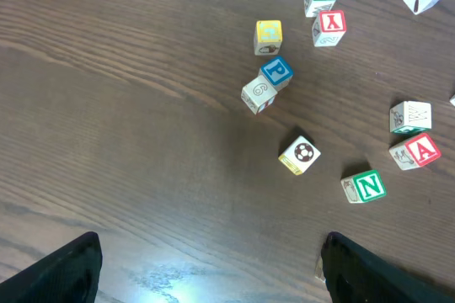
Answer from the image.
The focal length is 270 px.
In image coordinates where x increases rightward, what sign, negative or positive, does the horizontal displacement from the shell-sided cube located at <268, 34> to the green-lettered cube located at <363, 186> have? positive
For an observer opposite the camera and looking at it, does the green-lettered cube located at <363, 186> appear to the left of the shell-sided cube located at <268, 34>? yes
